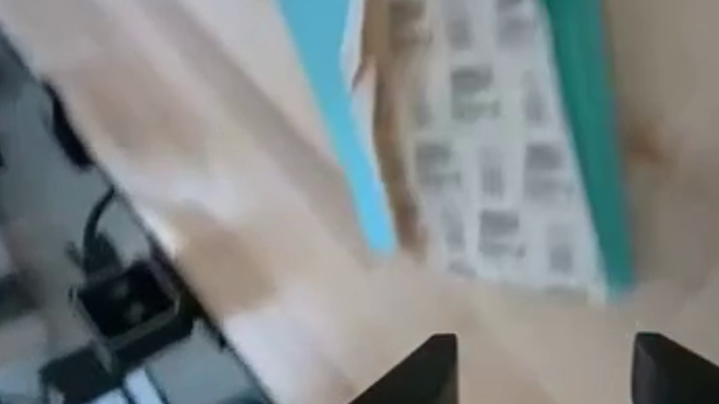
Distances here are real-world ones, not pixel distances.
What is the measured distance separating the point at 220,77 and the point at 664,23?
6.84 inches

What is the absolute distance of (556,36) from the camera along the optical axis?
0.112 metres

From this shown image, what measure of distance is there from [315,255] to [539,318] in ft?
0.341

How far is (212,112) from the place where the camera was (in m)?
0.262

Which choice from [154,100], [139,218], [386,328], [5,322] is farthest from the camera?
[5,322]

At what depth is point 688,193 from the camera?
10.3 cm

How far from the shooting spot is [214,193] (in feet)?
0.971

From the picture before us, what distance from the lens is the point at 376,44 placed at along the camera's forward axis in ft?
0.518

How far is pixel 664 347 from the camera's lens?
0.092 metres

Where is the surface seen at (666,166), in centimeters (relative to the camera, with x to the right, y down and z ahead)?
(5.1, -0.6, 10.6)

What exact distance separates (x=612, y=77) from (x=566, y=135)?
1.3 centimetres

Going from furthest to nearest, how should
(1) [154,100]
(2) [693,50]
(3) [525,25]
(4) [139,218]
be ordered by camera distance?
1. (4) [139,218]
2. (1) [154,100]
3. (3) [525,25]
4. (2) [693,50]

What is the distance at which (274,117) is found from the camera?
0.726 feet

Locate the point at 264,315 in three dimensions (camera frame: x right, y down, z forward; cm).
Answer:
(-4.1, 5.1, 30.6)

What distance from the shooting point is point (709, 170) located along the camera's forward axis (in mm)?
99

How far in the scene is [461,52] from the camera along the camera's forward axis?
13.4 centimetres

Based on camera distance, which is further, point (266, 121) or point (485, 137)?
point (266, 121)

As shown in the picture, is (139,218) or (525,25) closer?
(525,25)

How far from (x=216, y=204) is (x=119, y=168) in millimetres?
141

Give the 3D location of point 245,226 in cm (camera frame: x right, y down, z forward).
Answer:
(-4.4, 1.0, 28.1)

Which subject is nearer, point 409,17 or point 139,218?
point 409,17

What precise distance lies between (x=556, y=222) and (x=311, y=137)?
0.095 metres

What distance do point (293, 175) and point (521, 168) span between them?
0.108 m
